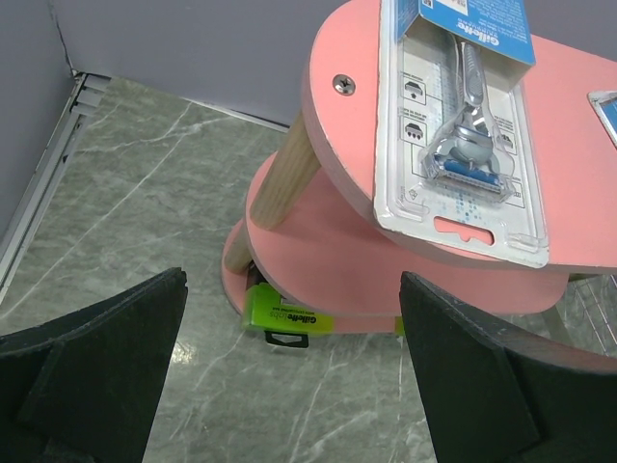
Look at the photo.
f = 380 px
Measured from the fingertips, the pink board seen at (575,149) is 21.6 centimetres away.
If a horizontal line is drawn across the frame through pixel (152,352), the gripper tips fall above it.
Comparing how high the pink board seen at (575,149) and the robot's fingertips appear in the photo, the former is higher.
